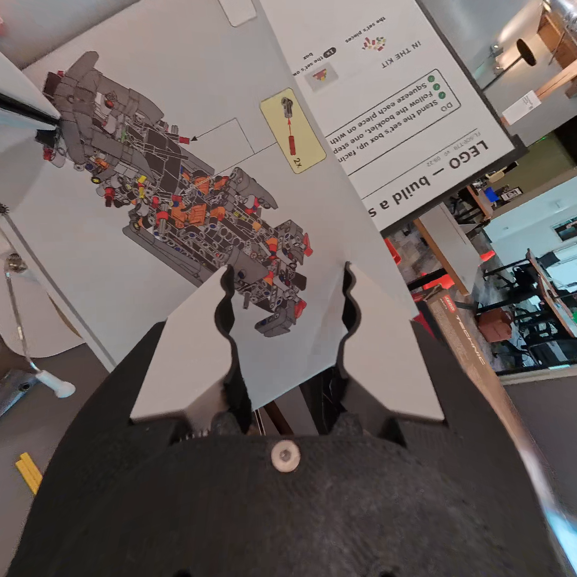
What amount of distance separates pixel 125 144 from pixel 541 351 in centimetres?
449.4

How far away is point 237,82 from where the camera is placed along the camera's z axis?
144mm

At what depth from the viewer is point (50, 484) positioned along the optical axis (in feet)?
0.158

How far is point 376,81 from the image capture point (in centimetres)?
15.6

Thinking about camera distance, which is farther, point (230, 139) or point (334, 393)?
point (334, 393)

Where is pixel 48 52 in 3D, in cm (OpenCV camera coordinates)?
(-13.7, -13.5, 13.9)

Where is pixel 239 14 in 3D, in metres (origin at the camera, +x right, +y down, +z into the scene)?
(-0.028, -0.156, 0.138)

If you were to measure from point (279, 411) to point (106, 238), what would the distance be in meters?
0.345

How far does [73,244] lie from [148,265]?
4.0 centimetres

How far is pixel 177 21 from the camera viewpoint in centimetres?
13.5

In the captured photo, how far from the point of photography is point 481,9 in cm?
493.0

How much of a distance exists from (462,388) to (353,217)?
0.370 ft

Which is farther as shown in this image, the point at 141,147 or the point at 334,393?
the point at 334,393

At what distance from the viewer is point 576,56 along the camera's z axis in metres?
4.460

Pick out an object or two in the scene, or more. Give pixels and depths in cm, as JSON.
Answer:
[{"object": "white instruction card", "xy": [437, 103], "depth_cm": 15.4}, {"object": "brown set box", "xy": [468, 349], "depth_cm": 25.8}]

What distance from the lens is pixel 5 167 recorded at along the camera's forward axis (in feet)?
0.445

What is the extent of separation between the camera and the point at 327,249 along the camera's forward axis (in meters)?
0.154

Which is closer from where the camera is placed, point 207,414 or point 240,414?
point 207,414
